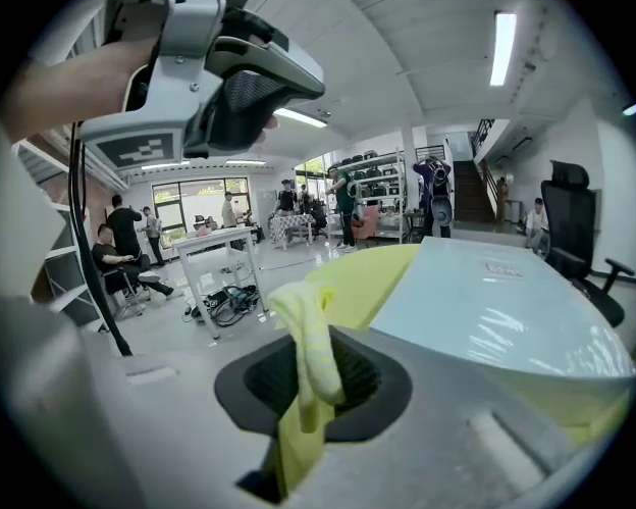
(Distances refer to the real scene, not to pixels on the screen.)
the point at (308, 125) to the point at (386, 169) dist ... 6.6 feet
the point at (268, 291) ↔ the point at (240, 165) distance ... 17.4 feet
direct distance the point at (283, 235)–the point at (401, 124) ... 12.2 feet
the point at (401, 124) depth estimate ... 8.5 feet
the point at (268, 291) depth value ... 5.8 feet
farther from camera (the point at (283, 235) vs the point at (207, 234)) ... the point at (283, 235)
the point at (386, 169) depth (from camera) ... 9.5 feet
